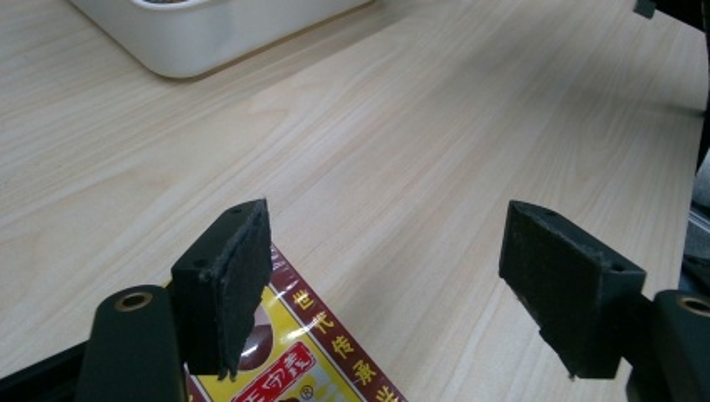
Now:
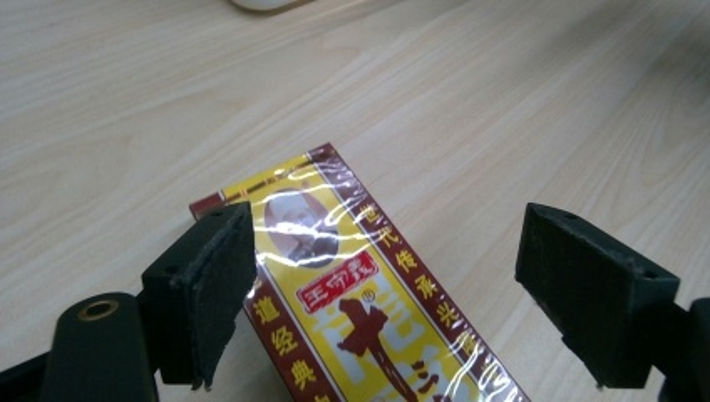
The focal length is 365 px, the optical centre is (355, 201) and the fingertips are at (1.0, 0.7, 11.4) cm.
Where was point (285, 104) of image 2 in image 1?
[214, 178]
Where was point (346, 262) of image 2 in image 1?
[282, 358]
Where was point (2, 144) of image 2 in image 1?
out of view
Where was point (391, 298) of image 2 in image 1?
[329, 391]
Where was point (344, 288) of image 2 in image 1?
[281, 388]
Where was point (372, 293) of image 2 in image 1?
[310, 389]
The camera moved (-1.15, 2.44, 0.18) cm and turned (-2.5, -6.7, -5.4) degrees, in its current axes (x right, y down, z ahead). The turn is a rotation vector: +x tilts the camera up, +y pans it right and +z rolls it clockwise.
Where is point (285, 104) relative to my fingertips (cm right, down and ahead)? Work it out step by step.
Same point in image 1: (214, 178)
Lens distortion: small
Corrected for the turn = (214, 178) rotated by (2.5, 6.7, 5.4) degrees = (264, 152)
Parallax in y = 152 - 104 = 48 px
Pixels from centre = 152 - 201 = -49 px
Depth = (focal length * move down - pixels from centre * move ahead) / parallax = (365 * 2.44 - (-49) * 0.18) / 48 = (890.6 - (-8.82)) / 48 = 899.42 / 48 = 18.7 cm
Right of the camera = (x - centre x) * depth / focal length = (285 - 355) * 18.7 / 365 = -3.6 cm
Down from the camera = (y - centre y) * depth / focal length = (104 - 201) * 18.7 / 365 = -5.0 cm
From the fingertips = (right, down, depth) - fingertips = (-3.6, -5.0, 18.7) - (1.0, 0.7, 11.4) = (-4.6, -5.7, 7.3) cm
Is that point where the fingertips would close? no
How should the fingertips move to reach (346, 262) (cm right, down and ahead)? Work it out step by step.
Same point in image 1: (282, 358)
Lens distortion: small
Corrected for the turn = (282, 358) rotated by (2.5, 6.7, 5.4) degrees = (313, 332)
Parallax in y = 332 - 262 = 70 px
Pixels from centre = 332 - 201 = 131 px
Depth = (focal length * move down - pixels from centre * move ahead) / parallax = (365 * 2.44 - 131 * 0.18) / 70 = (890.6 - 23.58) / 70 = 867.02 / 70 = 12.4 cm
Right of the camera = (x - centre x) * depth / focal length = (346 - 355) * 12.4 / 365 = -0.3 cm
Down from the camera = (y - centre y) * depth / focal length = (262 - 201) * 12.4 / 365 = 2.1 cm
From the fingertips = (right, down, depth) - fingertips = (-0.3, 2.1, 12.4) - (1.0, 0.7, 11.4) = (-1.3, 1.4, 1.0) cm
Is that point where the fingertips would close? maybe
